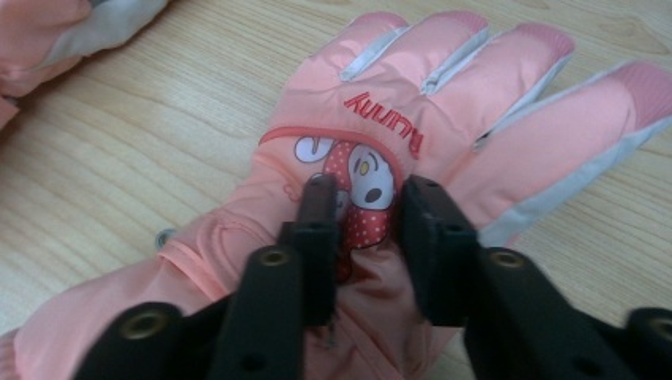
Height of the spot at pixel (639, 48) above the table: 0 cm.
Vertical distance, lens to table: 13 cm.
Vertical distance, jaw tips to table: 2 cm.
